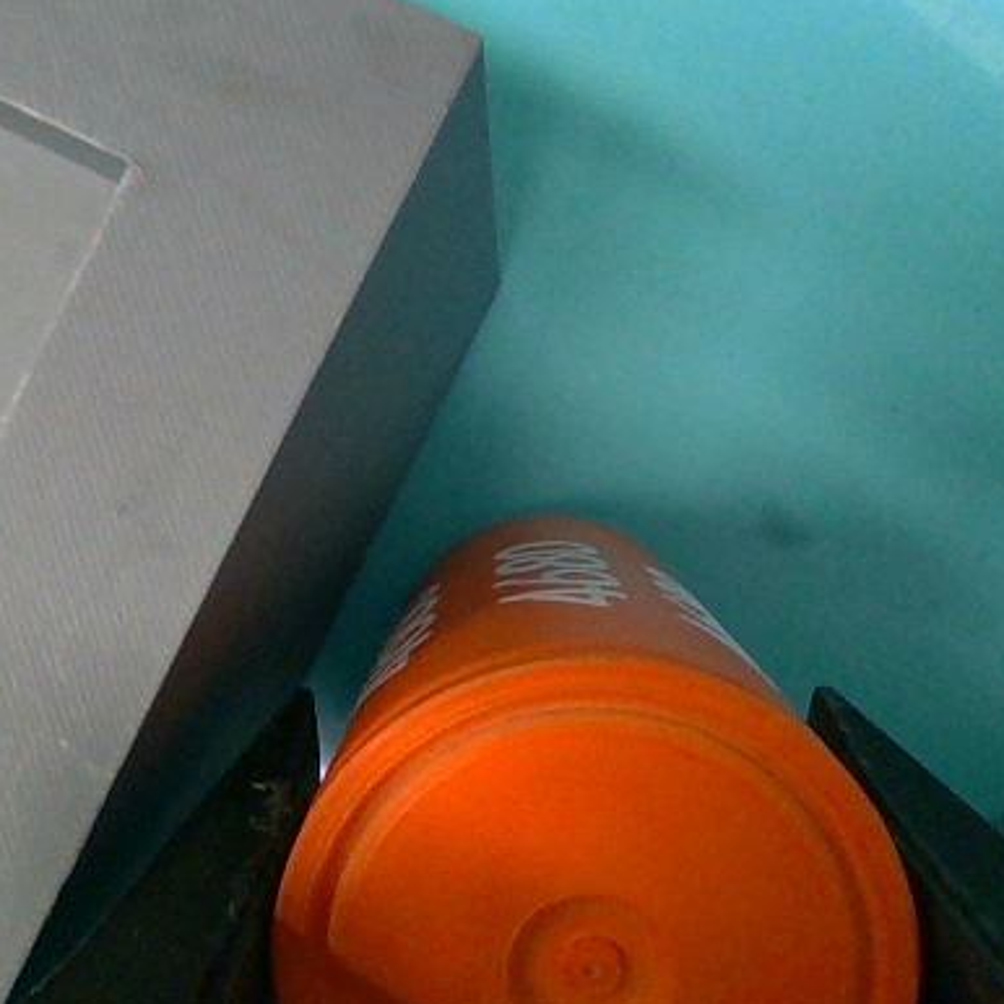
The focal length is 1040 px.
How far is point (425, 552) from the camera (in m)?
0.152
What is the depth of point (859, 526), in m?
0.148
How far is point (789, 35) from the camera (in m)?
0.152
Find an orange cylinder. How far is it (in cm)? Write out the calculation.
Pixel: (586, 875)
Endpoints: (313, 810), (872, 810)
Size in pixels = 872 - 313 = 559 px
Physical size ~ 3.8 cm
Distance = focal length * physical size / size in pixels = 1040 * 3.8 / 559 = 7.1 cm
